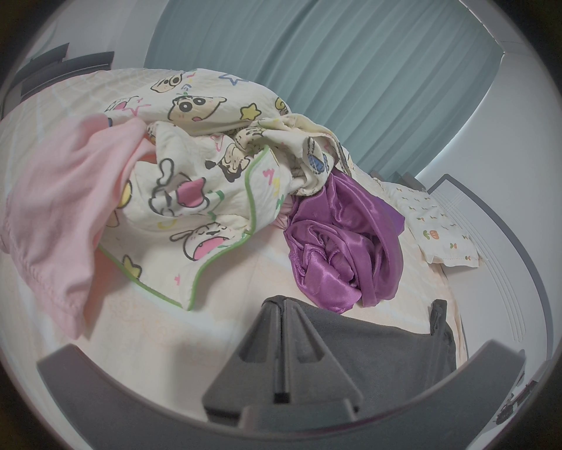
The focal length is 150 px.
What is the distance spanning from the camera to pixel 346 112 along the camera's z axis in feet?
3.173

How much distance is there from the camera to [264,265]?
131 millimetres

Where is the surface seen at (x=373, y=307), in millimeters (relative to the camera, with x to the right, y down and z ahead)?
(121, 108, 164)

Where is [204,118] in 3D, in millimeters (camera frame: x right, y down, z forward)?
(-67, -93, 107)

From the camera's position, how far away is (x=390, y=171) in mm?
1189

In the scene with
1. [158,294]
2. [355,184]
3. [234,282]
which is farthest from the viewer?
[355,184]

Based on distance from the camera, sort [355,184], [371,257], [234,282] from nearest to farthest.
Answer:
[234,282] < [371,257] < [355,184]

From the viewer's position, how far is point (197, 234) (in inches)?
3.83

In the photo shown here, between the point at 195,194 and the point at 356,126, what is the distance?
1.384m

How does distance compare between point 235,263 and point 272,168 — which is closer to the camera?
point 272,168

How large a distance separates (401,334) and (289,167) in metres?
0.245

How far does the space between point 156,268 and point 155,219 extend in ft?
0.122

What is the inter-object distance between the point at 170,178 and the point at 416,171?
179.0 cm

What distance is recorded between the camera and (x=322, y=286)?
0.413 feet

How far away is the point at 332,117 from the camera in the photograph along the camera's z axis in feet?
3.336

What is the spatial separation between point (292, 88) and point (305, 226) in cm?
132.4

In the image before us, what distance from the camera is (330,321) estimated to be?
109mm

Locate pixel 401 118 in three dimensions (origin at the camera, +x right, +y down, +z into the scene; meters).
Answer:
(0.981, -0.860, 0.861)

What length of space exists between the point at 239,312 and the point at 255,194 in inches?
3.22

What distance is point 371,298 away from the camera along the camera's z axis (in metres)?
0.142

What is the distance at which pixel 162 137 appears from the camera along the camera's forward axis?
6.7 cm

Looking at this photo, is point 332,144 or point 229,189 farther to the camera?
point 332,144

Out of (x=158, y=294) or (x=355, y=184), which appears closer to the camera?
(x=158, y=294)
